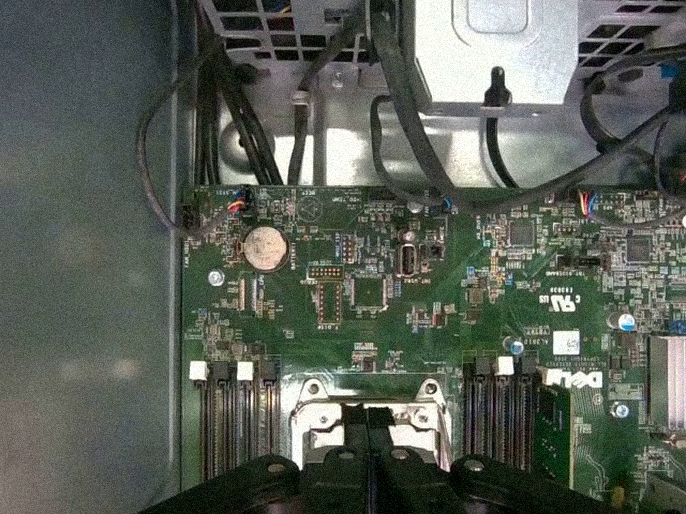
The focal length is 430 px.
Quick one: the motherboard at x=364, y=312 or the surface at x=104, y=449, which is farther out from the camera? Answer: motherboard at x=364, y=312
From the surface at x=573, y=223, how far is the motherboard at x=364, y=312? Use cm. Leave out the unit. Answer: 11
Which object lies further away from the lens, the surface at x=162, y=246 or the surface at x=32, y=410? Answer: surface at x=162, y=246
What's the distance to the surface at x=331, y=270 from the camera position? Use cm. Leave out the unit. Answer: 20
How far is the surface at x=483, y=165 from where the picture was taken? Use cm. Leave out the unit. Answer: 22
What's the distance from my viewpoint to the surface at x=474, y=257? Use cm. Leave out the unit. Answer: 21
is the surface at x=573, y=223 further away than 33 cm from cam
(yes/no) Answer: no
